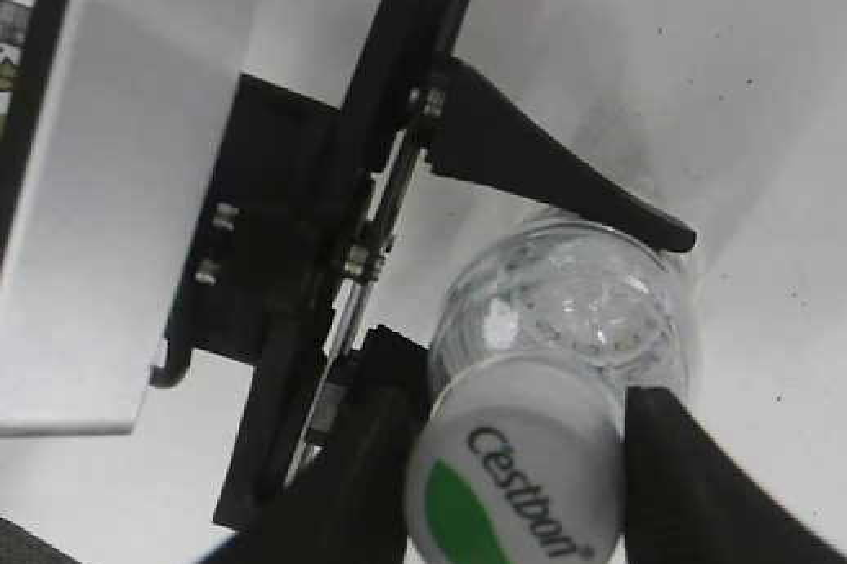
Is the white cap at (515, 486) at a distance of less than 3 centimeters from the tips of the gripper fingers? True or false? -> true
